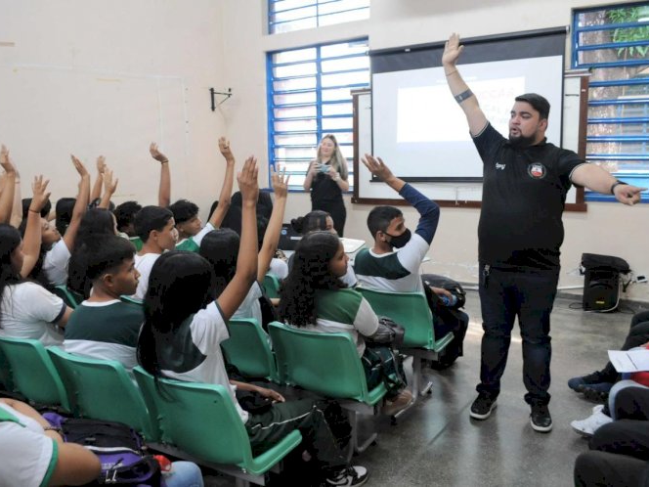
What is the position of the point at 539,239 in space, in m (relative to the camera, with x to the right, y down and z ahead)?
(0.96, -0.02, 2.56)

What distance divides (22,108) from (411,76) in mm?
3746

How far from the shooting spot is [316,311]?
2283 mm

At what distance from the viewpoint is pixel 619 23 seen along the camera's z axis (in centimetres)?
491

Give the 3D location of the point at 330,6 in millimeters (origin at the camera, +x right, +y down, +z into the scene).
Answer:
(71, -2695, 6461)

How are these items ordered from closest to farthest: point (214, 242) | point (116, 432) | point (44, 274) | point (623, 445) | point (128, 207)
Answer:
point (116, 432) → point (623, 445) → point (214, 242) → point (44, 274) → point (128, 207)

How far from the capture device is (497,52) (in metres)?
5.35

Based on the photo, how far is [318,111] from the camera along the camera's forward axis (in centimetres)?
670

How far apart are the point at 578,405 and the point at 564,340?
1.18m

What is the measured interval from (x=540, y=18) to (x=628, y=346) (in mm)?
3303

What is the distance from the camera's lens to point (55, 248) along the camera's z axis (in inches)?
119

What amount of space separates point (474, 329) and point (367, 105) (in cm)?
284

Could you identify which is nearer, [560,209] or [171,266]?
[171,266]

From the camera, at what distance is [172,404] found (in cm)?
178

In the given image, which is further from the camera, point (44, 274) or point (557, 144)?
point (557, 144)

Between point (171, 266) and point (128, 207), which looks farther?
point (128, 207)

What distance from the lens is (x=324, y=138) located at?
19.3 ft

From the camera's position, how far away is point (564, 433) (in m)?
2.74

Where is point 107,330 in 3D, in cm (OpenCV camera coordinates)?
(-74, 30, 192)

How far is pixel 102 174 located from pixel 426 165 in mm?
3227

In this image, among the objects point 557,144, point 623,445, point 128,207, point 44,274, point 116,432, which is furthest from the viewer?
point 557,144

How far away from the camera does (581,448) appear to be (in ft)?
8.50

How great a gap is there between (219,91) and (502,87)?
11.4 ft
